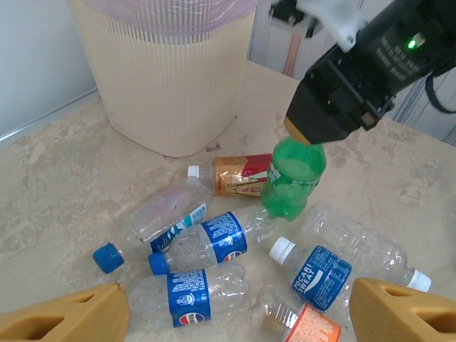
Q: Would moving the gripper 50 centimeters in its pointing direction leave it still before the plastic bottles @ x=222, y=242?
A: No
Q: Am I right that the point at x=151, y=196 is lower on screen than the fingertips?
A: No.
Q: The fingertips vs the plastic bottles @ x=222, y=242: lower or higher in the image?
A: The fingertips are lower in the image.
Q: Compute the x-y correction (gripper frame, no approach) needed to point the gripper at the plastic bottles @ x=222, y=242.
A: The in-plane displacement from the gripper axis to the plastic bottles @ x=222, y=242 amounts to 1.6 centimeters left and 14.5 centimeters down.
